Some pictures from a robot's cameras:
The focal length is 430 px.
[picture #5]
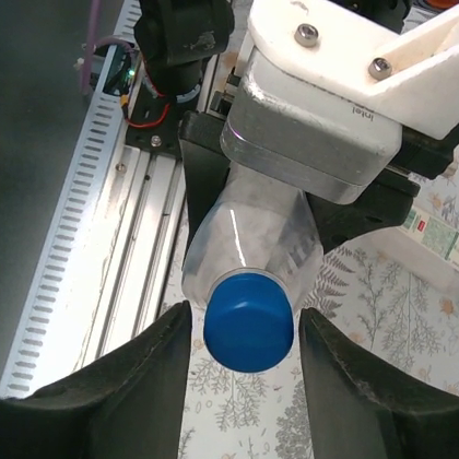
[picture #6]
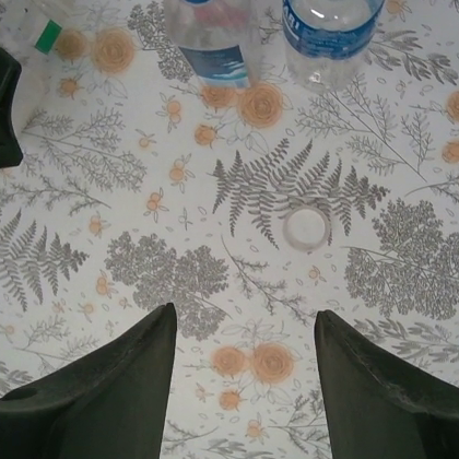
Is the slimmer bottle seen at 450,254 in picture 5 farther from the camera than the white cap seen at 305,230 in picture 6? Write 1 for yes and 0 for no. 1
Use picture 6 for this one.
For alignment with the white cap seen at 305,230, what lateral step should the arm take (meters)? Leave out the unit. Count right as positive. 0.051
